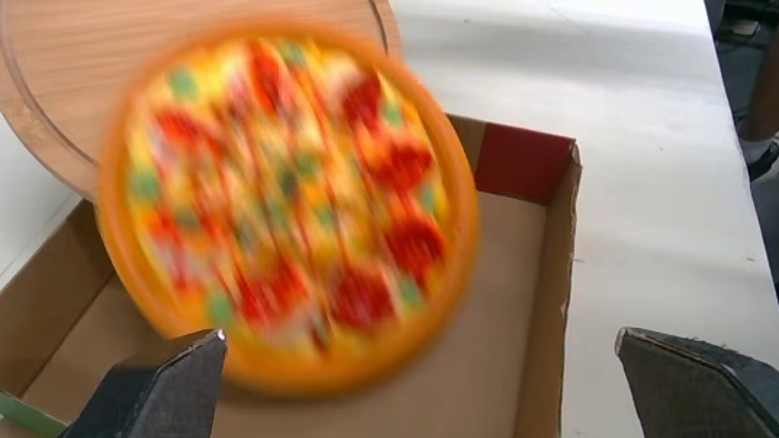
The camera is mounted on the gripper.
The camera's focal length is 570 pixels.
The span of the pizza at x=286, y=197 from edge to edge is 15.2cm.
